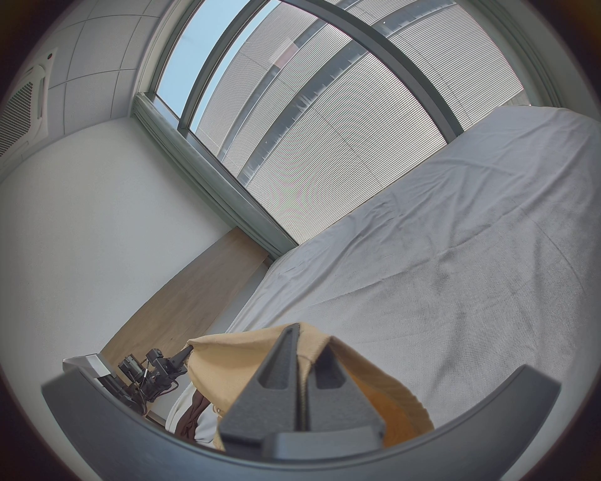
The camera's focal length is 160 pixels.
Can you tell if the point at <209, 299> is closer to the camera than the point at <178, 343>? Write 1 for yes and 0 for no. 0
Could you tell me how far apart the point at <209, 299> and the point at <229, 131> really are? About 128.5 centimetres.
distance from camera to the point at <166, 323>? About 70.9 centimetres.
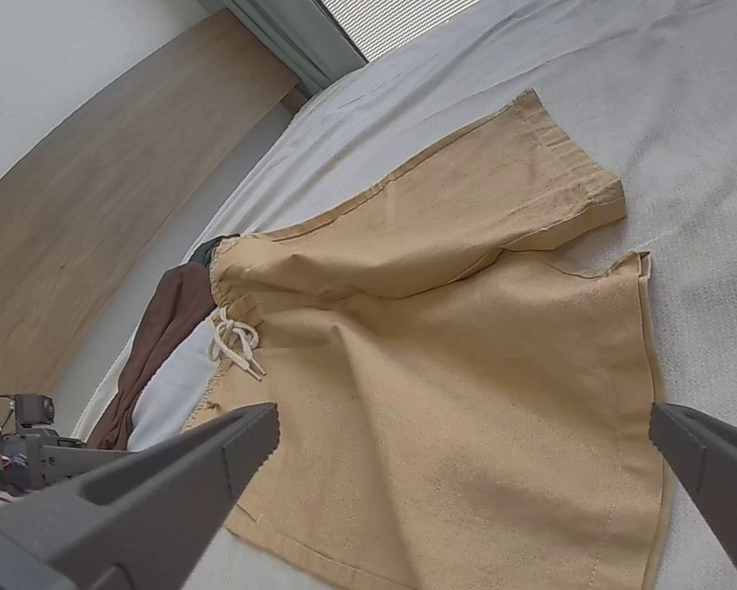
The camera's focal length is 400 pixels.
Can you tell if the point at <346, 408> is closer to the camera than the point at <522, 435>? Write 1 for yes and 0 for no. 0
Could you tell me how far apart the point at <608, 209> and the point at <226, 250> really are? About 44.6 centimetres.
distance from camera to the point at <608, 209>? About 20.4 centimetres.
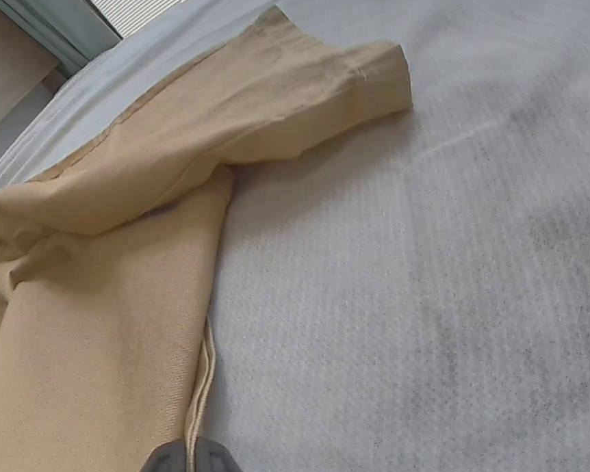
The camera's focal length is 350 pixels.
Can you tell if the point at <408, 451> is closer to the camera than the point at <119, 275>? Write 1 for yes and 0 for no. 1
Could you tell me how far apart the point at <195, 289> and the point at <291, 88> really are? About 8.7 centimetres.
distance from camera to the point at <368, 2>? About 23.7 centimetres.
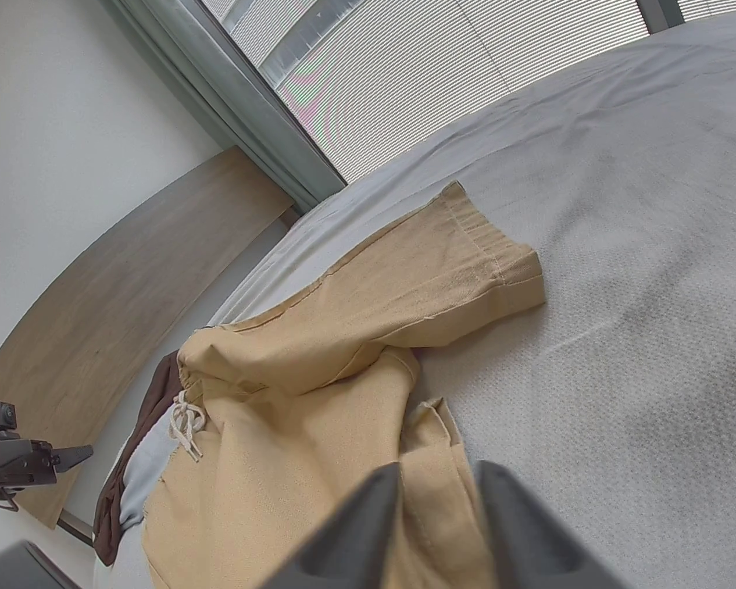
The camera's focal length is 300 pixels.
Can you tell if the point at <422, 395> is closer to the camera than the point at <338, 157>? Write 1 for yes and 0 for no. 1
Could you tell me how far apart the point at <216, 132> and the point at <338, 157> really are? About 59.6 centimetres.
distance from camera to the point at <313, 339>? About 17.3 centimetres.
